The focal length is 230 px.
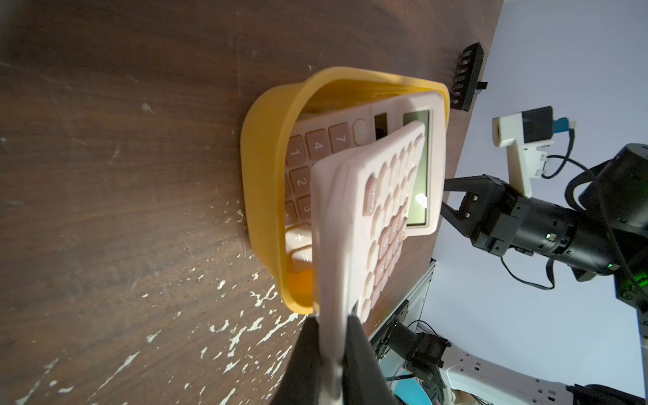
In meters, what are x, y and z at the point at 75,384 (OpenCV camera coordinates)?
(-0.149, 0.103, 0.134)

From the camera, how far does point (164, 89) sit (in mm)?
124

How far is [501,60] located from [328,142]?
65.0 centimetres

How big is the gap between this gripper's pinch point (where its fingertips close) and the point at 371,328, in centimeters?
46.1

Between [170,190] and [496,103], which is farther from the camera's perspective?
[496,103]

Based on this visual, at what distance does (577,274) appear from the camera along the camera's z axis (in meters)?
0.263

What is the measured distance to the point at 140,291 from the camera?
14.5 centimetres

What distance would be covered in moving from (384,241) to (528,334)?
0.808 metres

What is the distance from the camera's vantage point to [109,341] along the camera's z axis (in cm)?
14.1

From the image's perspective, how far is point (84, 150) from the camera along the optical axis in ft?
0.359

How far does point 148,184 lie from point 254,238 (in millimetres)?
73

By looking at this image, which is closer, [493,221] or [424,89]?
[424,89]

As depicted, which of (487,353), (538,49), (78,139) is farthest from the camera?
(487,353)

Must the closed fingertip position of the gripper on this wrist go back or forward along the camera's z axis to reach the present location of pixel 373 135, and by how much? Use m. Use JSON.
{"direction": "forward", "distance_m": 0.050}

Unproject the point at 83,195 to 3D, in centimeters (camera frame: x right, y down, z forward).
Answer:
(-12.2, -0.2, 11.3)

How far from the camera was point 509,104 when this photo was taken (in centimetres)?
55.6

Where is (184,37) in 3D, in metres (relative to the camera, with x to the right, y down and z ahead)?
(-0.077, -0.083, 0.124)

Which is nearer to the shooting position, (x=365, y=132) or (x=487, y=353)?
(x=365, y=132)

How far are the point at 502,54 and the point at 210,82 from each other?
0.695 metres

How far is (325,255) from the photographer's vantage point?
0.235ft

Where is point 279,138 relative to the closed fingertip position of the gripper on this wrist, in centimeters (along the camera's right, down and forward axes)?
(-2.2, -7.8, 1.3)

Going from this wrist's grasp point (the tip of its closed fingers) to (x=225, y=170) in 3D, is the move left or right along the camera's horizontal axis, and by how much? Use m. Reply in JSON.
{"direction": "left", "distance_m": 0.071}

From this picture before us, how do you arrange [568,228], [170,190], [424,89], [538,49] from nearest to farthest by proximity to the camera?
[170,190] < [424,89] < [568,228] < [538,49]

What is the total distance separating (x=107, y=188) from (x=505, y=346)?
0.957 metres

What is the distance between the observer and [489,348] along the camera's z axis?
0.705 metres

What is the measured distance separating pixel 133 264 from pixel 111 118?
79 millimetres

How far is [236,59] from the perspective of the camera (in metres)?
0.145
